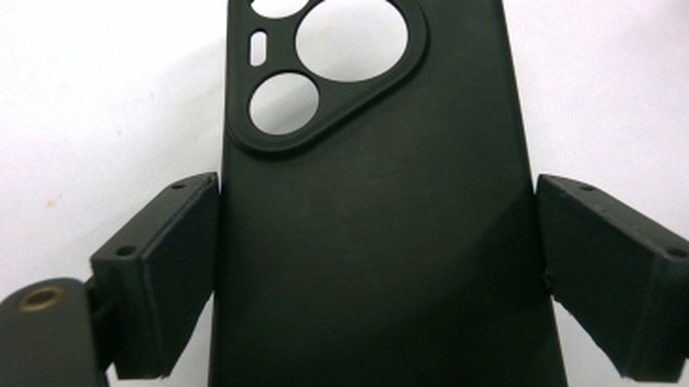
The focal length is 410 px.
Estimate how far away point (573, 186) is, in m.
0.08
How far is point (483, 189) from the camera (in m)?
0.09
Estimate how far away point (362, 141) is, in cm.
9.1
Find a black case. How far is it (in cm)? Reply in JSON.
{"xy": [382, 296], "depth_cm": 8.5}
